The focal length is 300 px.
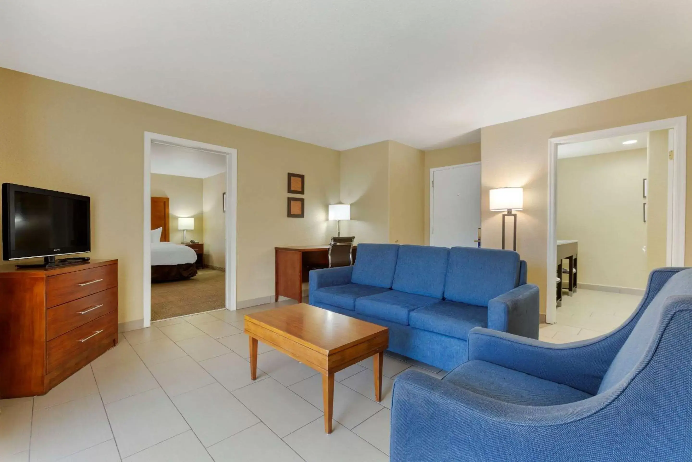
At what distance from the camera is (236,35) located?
2.10m

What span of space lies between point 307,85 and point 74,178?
7.87 ft

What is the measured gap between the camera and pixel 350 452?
4.84 ft

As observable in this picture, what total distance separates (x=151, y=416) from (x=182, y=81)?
268cm

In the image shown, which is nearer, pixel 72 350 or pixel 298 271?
pixel 72 350

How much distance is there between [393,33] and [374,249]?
2018 millimetres

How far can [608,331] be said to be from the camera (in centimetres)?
338

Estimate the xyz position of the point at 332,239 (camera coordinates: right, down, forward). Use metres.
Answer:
(-0.18, 0.12, 4.21)

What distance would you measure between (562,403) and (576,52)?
251 centimetres

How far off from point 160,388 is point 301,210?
314 cm

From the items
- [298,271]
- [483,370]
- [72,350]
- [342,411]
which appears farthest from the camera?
[298,271]

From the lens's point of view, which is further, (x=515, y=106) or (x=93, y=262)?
(x=515, y=106)

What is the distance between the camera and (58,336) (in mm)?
2115

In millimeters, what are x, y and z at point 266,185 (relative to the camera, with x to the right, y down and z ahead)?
(-1157, -652, 4367)

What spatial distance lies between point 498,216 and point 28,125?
16.4ft

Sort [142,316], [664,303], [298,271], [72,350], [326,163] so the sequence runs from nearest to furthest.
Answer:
[664,303]
[72,350]
[142,316]
[298,271]
[326,163]

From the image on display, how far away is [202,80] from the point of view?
276cm

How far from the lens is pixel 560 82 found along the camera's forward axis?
277 centimetres

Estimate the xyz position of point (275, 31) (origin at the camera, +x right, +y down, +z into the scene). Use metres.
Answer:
(-0.48, -1.36, 2.06)

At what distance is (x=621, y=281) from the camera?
5105mm

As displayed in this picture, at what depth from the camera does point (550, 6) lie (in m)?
1.81

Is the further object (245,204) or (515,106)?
(245,204)

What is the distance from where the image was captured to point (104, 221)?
9.98 feet
